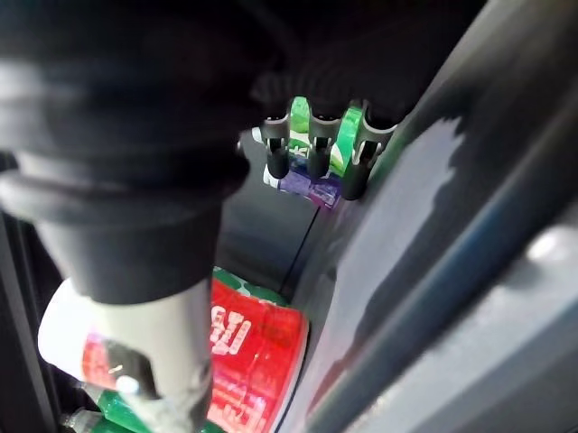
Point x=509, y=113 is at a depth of 6.5cm.
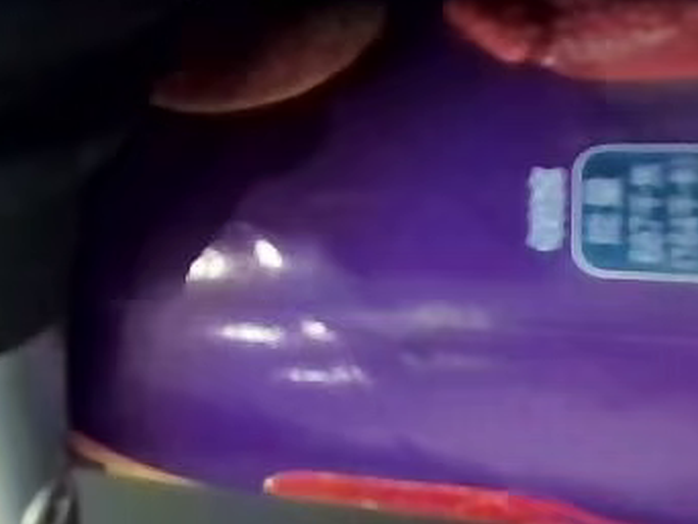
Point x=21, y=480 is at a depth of 7.0cm.
